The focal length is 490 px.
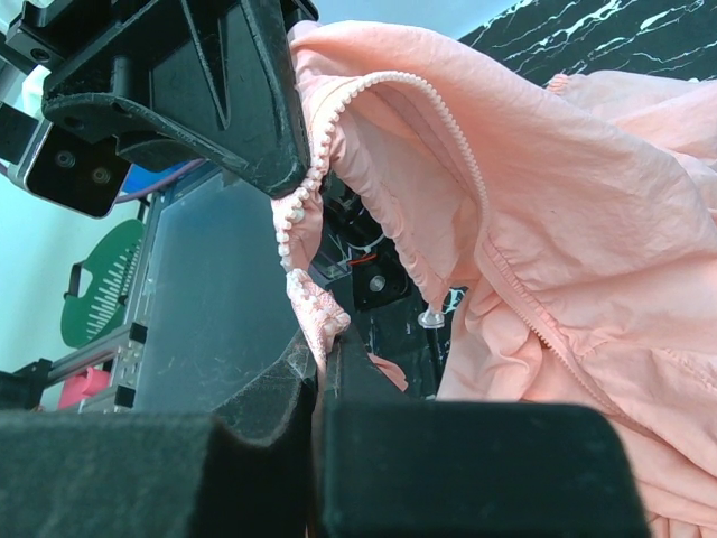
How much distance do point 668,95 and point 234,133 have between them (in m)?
0.42

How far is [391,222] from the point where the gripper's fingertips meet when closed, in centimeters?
6.3

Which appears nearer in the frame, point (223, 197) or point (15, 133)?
point (15, 133)

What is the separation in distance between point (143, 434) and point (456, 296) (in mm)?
456

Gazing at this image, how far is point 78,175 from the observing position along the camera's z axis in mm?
228

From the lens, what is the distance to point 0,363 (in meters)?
1.88

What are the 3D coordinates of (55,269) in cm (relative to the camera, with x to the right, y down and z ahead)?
(-136.9, 0.3, 216.1)

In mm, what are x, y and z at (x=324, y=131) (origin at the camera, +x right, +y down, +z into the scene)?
(-10, -38, 135)

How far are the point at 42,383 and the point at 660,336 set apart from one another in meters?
0.98

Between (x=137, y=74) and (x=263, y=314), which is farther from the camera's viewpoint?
(x=263, y=314)

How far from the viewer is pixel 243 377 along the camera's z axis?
60.7 centimetres

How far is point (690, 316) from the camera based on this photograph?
29.9cm

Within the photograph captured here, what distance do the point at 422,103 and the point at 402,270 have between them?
1.238 ft

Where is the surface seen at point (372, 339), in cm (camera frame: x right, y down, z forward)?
(1.5, 7.5, 51.7)

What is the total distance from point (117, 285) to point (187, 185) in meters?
0.57

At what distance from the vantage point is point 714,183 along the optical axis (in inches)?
13.07

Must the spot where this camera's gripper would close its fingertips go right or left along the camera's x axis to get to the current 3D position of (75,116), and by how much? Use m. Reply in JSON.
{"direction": "left", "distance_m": 0.097}

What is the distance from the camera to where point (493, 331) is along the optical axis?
15.29 inches

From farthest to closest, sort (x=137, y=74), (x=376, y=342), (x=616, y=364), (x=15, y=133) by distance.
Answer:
(x=376, y=342)
(x=616, y=364)
(x=15, y=133)
(x=137, y=74)

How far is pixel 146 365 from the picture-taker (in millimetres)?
751

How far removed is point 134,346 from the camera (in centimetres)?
77.9

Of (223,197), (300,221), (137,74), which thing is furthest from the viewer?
(223,197)

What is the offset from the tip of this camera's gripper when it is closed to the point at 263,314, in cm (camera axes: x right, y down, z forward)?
(-11.6, 4.1, 48.9)

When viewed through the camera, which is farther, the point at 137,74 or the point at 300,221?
the point at 137,74

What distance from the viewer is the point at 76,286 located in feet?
4.24

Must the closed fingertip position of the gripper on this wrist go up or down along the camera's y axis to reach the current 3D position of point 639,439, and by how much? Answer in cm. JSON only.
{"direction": "down", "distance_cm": 9.2}

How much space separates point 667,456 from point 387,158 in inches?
10.59
